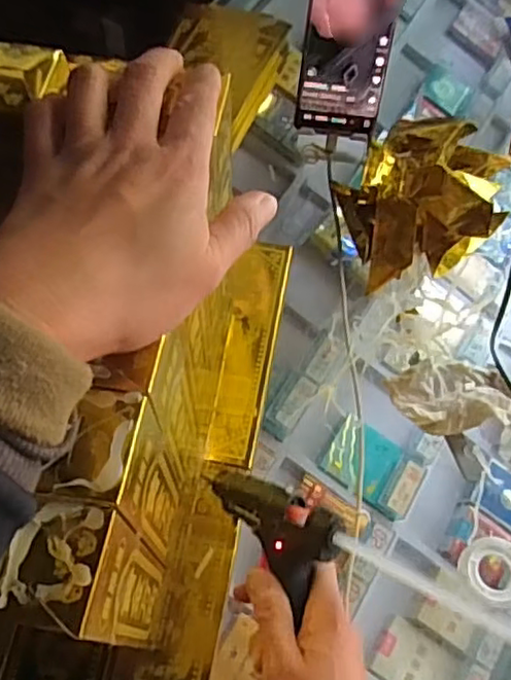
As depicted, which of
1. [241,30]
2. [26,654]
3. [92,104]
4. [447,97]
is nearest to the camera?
[92,104]

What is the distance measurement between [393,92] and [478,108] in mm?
104

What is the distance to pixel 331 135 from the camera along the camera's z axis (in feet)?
2.036

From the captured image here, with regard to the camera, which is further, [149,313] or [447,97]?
[447,97]

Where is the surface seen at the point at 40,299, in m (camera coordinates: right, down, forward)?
(-0.069, -0.013, 0.207)

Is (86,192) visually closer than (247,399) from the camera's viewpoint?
Yes

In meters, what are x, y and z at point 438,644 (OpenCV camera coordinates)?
(0.173, 0.289, 0.619)

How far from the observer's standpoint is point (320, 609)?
38.0 cm

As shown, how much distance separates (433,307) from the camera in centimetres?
56.9

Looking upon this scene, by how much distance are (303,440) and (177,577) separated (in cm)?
23.9

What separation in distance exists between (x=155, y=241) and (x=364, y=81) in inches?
16.80

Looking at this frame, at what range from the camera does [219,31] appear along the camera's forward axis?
0.690 metres

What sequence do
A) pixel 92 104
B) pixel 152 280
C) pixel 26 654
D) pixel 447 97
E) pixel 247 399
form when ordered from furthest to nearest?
1. pixel 447 97
2. pixel 247 399
3. pixel 26 654
4. pixel 92 104
5. pixel 152 280

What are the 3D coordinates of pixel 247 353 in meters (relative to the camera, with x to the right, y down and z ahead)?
(-0.006, 0.011, 0.518)

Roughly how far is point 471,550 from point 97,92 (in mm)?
397

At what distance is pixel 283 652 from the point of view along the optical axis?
36.0 centimetres

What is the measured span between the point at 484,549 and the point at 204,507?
205 mm

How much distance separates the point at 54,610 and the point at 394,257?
429 millimetres

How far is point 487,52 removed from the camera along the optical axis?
0.852 metres

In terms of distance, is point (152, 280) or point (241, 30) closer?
point (152, 280)

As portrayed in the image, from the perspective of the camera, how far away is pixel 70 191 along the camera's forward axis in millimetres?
245

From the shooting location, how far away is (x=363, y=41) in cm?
57.4

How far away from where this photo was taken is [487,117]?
2.669ft
